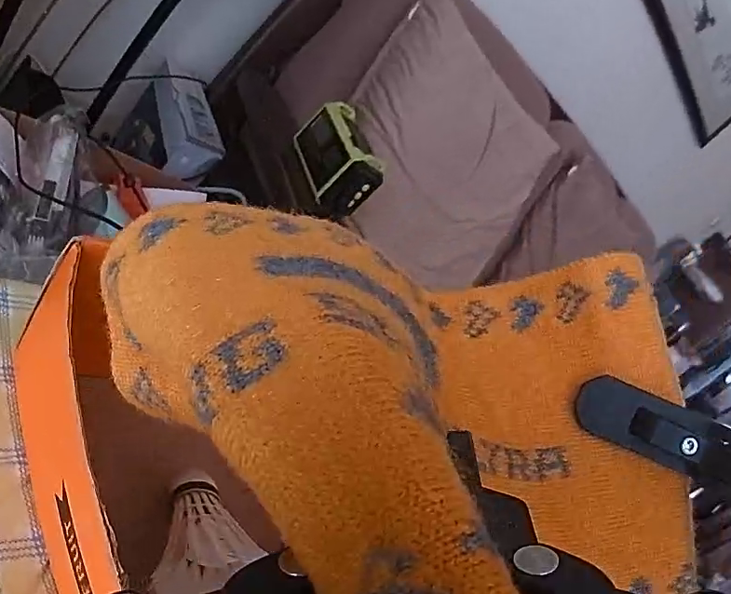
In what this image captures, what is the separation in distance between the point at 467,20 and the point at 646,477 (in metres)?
0.949

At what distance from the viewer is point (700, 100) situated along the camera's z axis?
1656 millimetres

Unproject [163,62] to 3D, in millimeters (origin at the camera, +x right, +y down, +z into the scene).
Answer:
(-361, -408, 909)

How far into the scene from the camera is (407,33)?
0.835 meters

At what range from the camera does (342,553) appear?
7.1cm

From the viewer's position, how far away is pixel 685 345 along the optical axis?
254.9 cm

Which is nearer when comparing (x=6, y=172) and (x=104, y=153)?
(x=6, y=172)

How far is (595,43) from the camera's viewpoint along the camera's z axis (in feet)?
4.238

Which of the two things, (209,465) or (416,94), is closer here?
(209,465)

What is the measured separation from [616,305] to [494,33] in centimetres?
99.9

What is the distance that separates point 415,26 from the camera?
0.832m

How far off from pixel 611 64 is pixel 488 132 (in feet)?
2.139

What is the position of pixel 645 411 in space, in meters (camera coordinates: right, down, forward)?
(0.082, 0.034, 0.153)

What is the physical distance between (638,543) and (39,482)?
9.41 inches

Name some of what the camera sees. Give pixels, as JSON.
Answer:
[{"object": "orange knit hat", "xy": [347, 409]}]

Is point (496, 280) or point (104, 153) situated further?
point (496, 280)

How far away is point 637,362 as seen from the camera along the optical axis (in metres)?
0.166

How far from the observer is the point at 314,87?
899 millimetres
